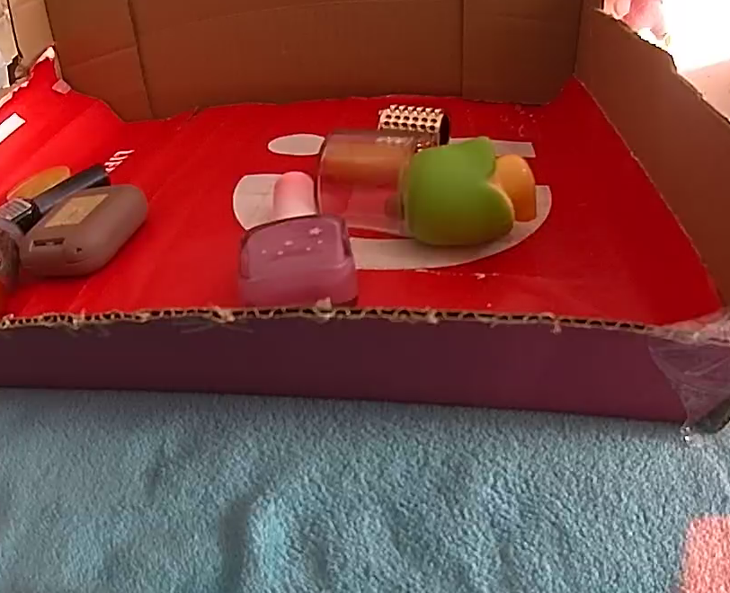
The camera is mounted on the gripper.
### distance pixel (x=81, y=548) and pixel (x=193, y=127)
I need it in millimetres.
My estimate is 279 mm.

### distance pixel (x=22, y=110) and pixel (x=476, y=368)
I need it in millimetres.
My estimate is 354 mm.

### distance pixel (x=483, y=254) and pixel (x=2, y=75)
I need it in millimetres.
My estimate is 333 mm.

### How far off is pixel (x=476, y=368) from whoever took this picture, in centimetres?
12.2 cm or so.

